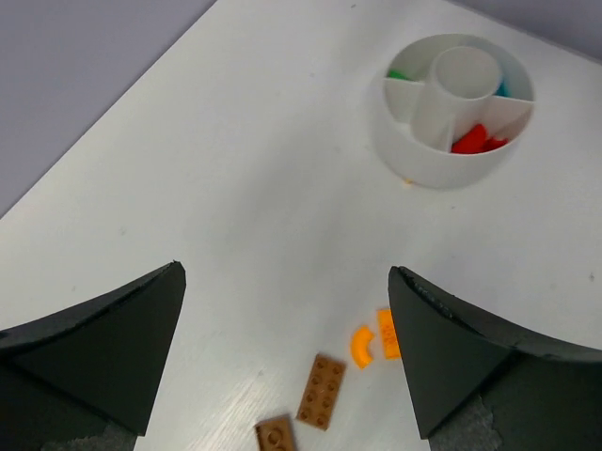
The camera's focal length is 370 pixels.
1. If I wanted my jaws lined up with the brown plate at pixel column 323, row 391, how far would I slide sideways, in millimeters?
Right 29 mm
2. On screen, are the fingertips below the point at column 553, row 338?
No
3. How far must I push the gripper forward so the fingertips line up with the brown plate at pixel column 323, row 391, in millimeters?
24 mm
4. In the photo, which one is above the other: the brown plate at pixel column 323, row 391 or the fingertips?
The fingertips
